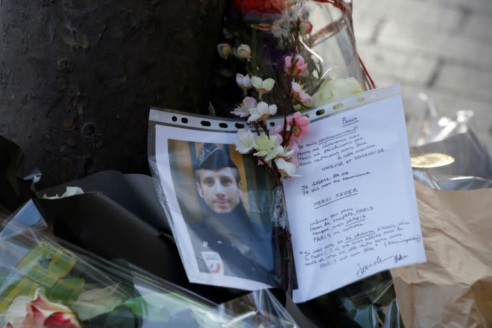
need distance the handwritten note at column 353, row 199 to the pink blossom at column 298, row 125 110 millimeters
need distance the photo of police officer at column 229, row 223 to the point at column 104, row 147 186 millimeters
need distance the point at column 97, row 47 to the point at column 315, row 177 296 millimeters
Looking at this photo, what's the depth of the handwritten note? 1063 millimeters
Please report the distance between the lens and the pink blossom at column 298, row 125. 1101 millimeters
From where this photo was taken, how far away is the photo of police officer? 1074 millimeters
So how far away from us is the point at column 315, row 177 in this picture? 1093 millimeters
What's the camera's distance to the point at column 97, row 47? 1102 millimeters
